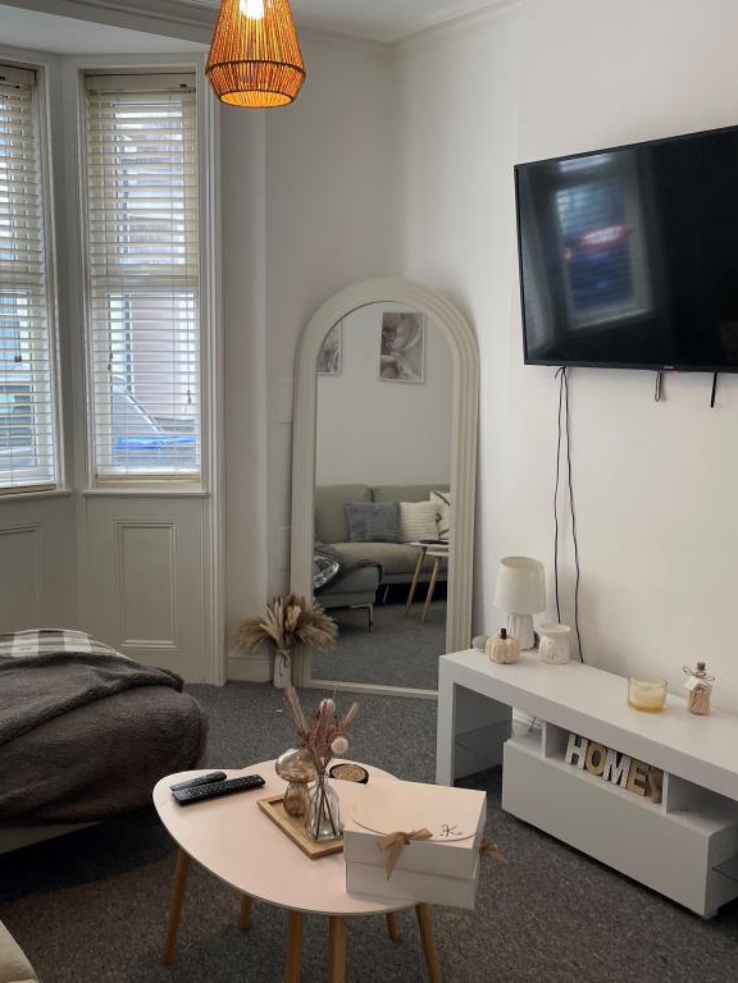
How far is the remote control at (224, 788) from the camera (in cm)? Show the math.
Opposite edges: (173, 799), (262, 777)
True size across the line of sight: about 21.8 cm
Apparent size = sqrt((262 - 173)^2 + (799 - 777)^2) = 92 px
Focal length: about 980 px
Distance from the camera = focal length * true size / apparent size = 980 * 21.8 / 92 = 232.2 cm
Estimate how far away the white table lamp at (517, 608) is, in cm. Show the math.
Opposite edges: (522, 556), (522, 649)
True size across the line of sight: about 31.0 cm
Apparent size = 649 - 556 = 93 px
Distance from the camera = focal length * true size / apparent size = 980 * 31.0 / 93 = 326.7 cm
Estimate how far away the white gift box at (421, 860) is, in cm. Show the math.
Opposite edges: (343, 839), (484, 839)
True size across the line of sight: about 27.6 cm
Apparent size = 484 - 343 = 141 px
Distance from the camera = focal length * true size / apparent size = 980 * 27.6 / 141 = 191.8 cm
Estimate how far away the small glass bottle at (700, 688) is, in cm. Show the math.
Opposite edges: (698, 660), (701, 716)
True size across the line of sight: about 15.6 cm
Apparent size = sqrt((701 - 698)^2 + (716 - 660)^2) = 56 px
Distance from the camera = focal length * true size / apparent size = 980 * 15.6 / 56 = 273.0 cm
